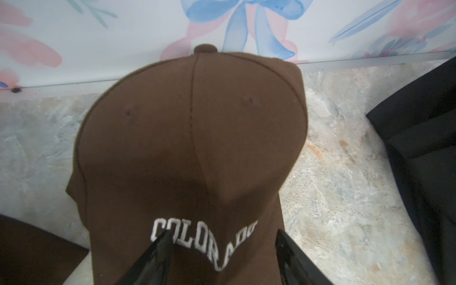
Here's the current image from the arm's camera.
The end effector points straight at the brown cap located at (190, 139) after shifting two centimetres left and six centimetres up.
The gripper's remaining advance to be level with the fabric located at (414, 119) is eleven centimetres.
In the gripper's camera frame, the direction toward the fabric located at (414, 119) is up.
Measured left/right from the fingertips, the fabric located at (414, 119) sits twenty-two centimetres right.
